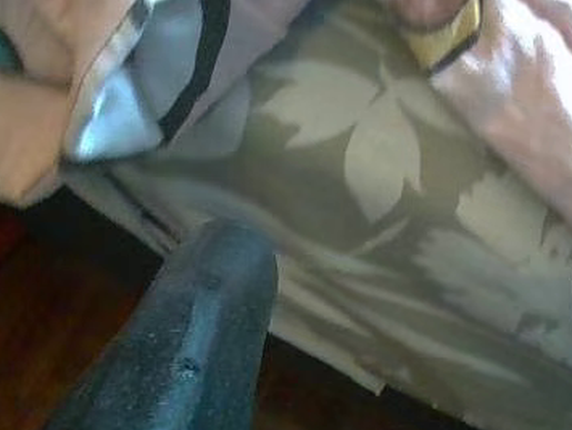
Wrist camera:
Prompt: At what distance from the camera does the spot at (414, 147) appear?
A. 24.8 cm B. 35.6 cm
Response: A. 24.8 cm

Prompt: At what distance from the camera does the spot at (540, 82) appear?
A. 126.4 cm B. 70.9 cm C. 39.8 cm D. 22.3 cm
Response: D. 22.3 cm

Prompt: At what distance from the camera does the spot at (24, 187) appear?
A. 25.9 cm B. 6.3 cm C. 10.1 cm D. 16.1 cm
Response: A. 25.9 cm

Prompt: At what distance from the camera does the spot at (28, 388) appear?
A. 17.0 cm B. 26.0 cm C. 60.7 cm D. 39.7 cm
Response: C. 60.7 cm

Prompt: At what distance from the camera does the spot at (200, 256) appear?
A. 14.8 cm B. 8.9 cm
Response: B. 8.9 cm

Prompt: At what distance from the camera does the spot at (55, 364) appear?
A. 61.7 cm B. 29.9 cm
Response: A. 61.7 cm

